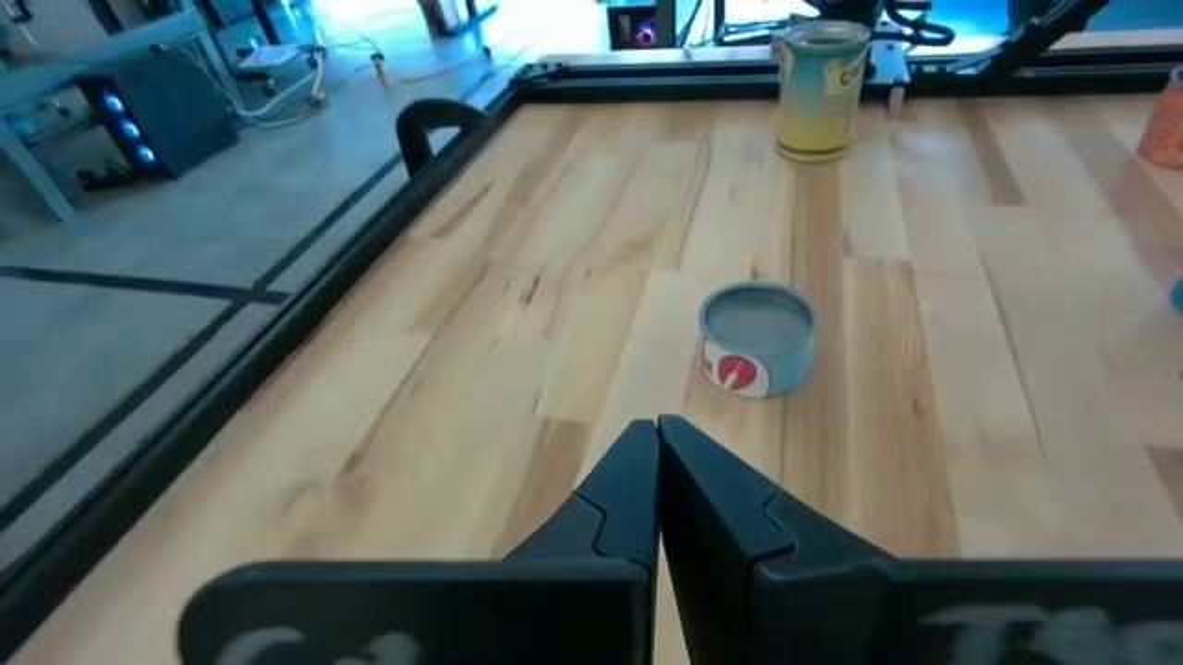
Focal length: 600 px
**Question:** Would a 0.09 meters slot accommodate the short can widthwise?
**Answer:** yes

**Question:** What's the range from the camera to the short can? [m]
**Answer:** about 0.334 meters

